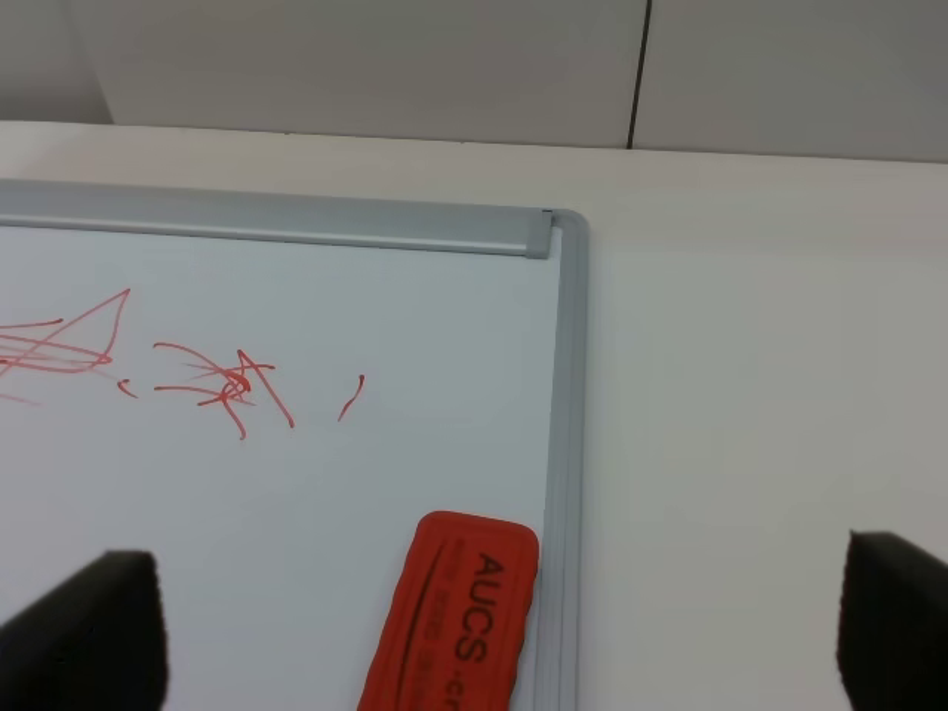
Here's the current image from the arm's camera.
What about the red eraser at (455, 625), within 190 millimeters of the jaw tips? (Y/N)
N.
